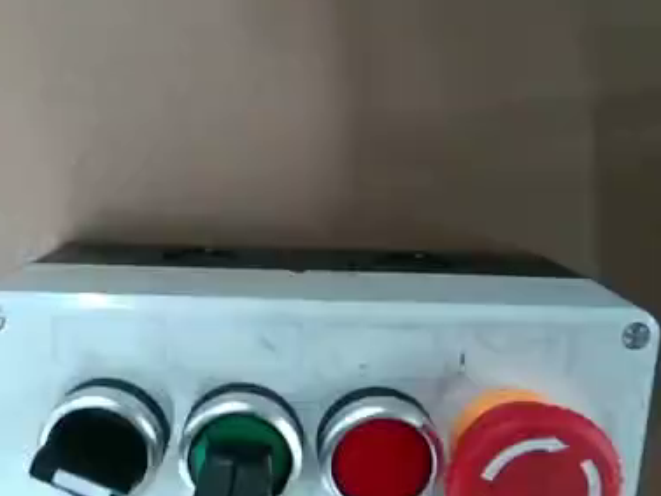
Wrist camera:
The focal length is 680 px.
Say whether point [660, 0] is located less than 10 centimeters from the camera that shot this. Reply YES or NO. NO.
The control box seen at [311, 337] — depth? 16.4 centimeters.
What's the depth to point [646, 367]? 17.2 centimeters.
